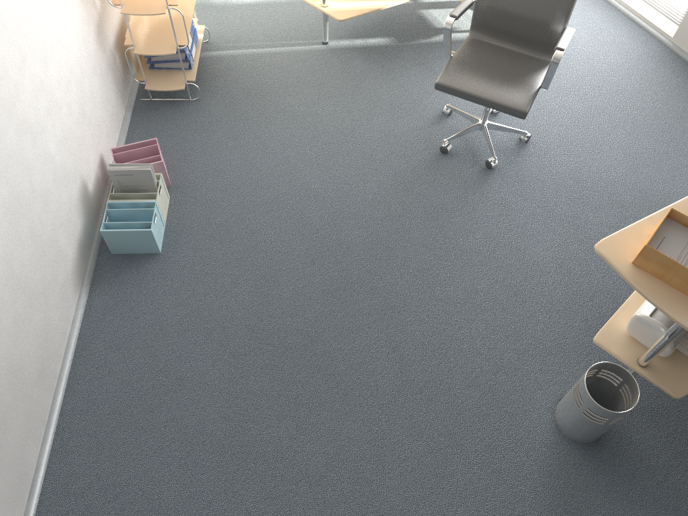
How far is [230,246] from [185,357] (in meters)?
0.64

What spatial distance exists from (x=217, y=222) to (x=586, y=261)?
6.34 ft

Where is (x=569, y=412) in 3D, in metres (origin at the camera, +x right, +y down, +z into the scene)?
(0.92, 0.63, 2.44)

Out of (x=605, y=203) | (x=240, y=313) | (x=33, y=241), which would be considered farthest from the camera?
(x=605, y=203)

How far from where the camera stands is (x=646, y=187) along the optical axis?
3.36 m

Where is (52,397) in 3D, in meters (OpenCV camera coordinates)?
(-1.25, 0.60, 2.55)

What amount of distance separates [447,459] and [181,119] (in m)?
2.45

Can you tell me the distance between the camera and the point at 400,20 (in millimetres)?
4193

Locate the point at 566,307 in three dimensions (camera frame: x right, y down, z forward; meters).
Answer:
(1.09, 0.24, 2.91)

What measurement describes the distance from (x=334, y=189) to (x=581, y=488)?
188 cm

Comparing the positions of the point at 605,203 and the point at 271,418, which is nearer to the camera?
the point at 271,418

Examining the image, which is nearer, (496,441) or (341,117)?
(496,441)

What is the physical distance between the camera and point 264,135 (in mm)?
3523

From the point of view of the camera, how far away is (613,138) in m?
3.58

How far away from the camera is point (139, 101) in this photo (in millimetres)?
3661

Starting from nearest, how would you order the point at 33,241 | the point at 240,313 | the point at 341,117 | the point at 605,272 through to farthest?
the point at 33,241 < the point at 240,313 < the point at 605,272 < the point at 341,117

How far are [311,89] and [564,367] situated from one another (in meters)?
2.23

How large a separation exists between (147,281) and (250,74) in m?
1.62

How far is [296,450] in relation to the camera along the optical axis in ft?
8.15

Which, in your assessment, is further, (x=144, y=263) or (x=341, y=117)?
(x=341, y=117)

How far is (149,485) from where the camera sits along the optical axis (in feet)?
7.86

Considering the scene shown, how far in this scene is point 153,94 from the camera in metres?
3.70

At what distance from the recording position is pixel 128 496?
2.37m
